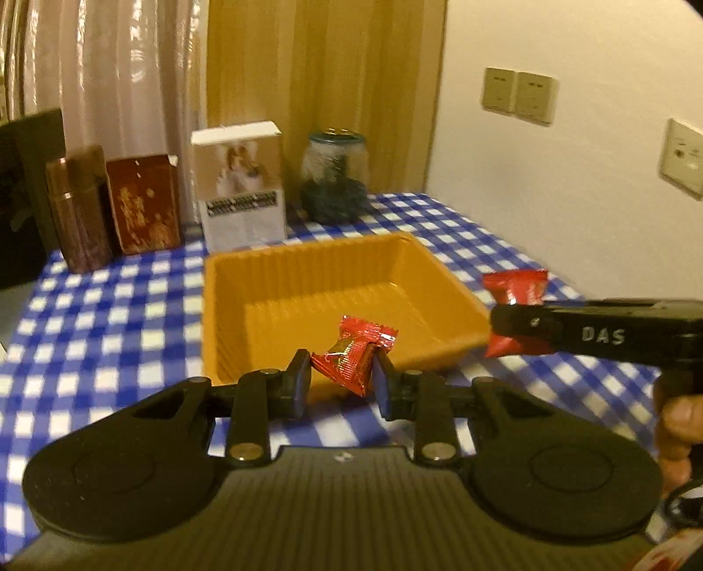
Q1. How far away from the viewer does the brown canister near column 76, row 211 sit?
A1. around 37.2 centimeters

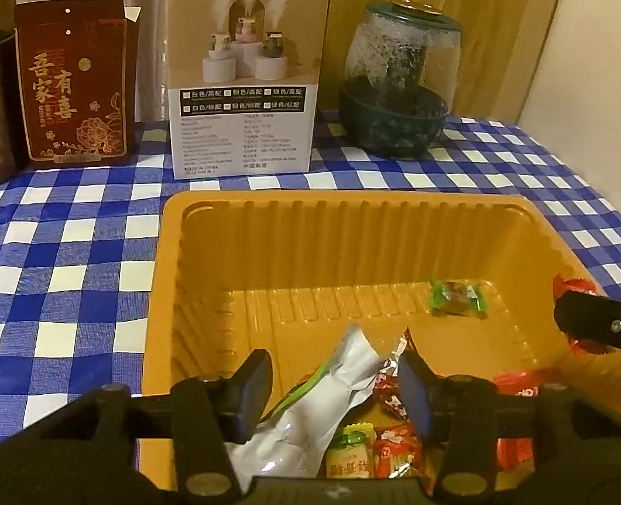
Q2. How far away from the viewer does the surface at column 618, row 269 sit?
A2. around 37.9 centimeters

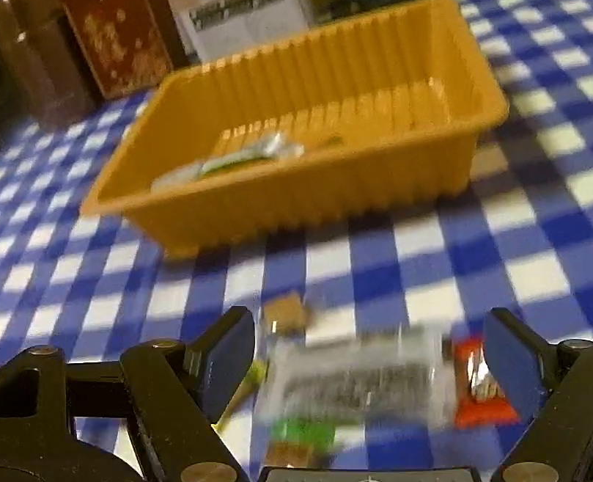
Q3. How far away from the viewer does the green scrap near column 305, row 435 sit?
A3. around 23.1 centimeters

